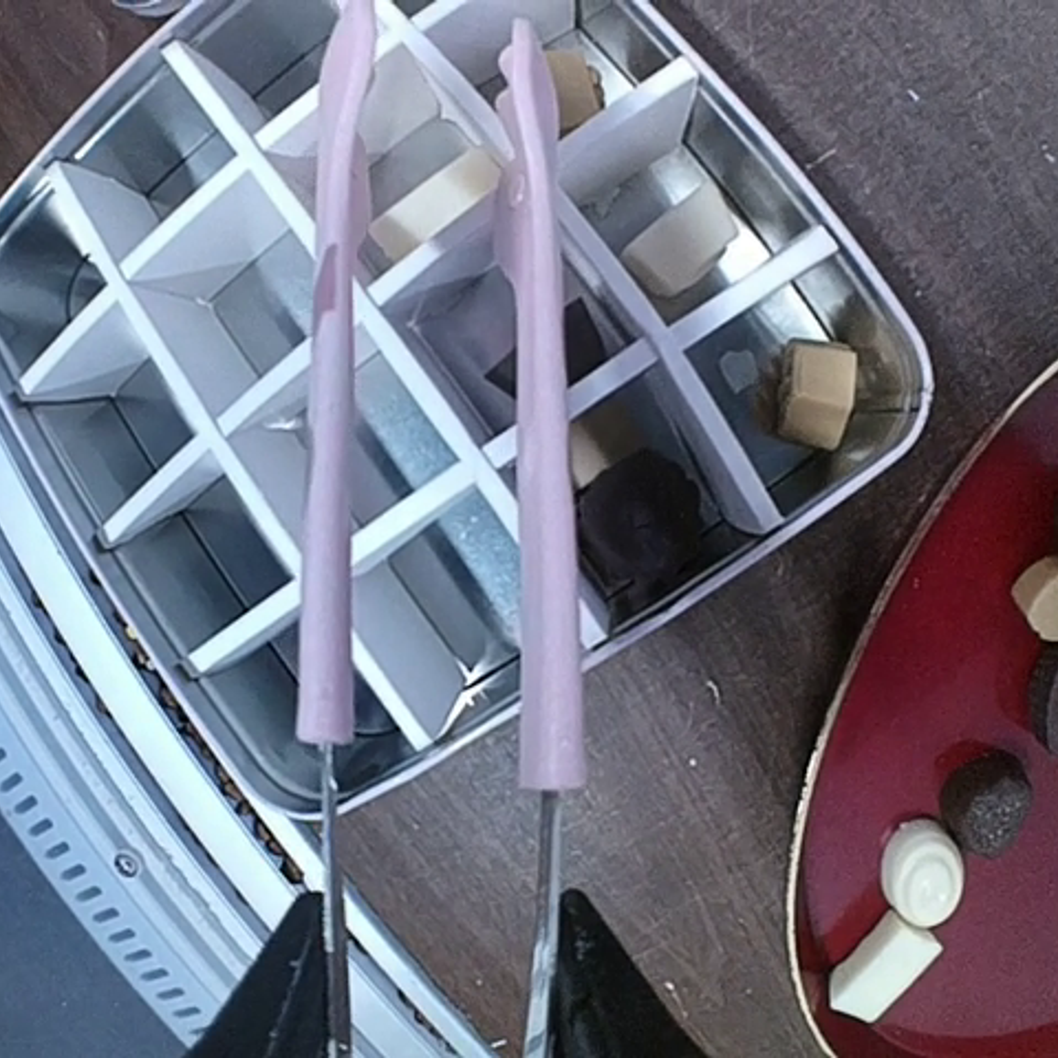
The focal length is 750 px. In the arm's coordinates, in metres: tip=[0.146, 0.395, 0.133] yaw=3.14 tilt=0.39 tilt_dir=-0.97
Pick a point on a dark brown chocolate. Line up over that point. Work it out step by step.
Dark brown chocolate: pixel (984, 803)
Going straight down, the gripper lands at: (536, 678)
Error right in the image ≈ 0.136 m
Error up in the image ≈ -0.035 m
Image right, in the arm's axes = (cos(yaw), sin(yaw)) = (cos(3.14), sin(3.14)) = (-1.000, 0.002)
Image up, in the arm's axes = (-sin(yaw), cos(yaw)) = (-0.002, -1.000)
Move = error right * image right + error up * image up = 0.136 * (-1.000, 0.002) + (-0.035) * (-0.002, -1.000) = (-0.136, 0.035) m
Target = tip + move = (0.146, 0.395) + (-0.136, 0.035) = (0.010, 0.430) m
Distance to move = sqrt((-0.136)^2 + 0.035^2) = 0.140 m
Lined up before the move (within 0.02 m)? 0.140 >= 0.02, so no
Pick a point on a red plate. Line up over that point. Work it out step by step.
Red plate: pixel (999, 957)
Going straight down, the gripper lands at: (536, 678)
Error right in the image ≈ 0.175 m
Error up in the image ≈ -0.113 m
Image right, in the arm's axes = (cos(yaw), sin(yaw)) = (cos(3.14), sin(3.14)) = (-1.000, 0.002)
Image up, in the arm's axes = (-sin(yaw), cos(yaw)) = (-0.002, -1.000)
Move = error right * image right + error up * image up = 0.175 * (-1.000, 0.002) + (-0.113) * (-0.002, -1.000) = (-0.175, 0.113) m
Target = tip + move = (0.146, 0.395) + (-0.175, 0.113) = (-0.029, 0.508) m
Distance to move = sqrt((-0.175)^2 + 0.113^2) = 0.208 m
Lined up before the move (within 0.02 m)? 0.208 >= 0.02, so no
